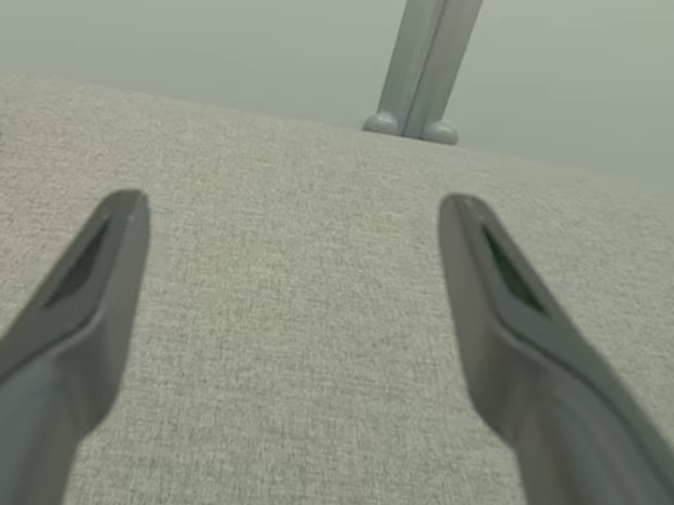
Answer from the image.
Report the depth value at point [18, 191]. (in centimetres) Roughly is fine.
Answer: 32 cm
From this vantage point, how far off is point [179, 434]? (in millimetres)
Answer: 235 mm
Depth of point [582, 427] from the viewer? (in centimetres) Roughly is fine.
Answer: 7 cm
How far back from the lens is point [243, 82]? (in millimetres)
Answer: 772 mm
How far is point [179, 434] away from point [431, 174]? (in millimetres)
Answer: 244 mm
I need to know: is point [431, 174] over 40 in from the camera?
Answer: no
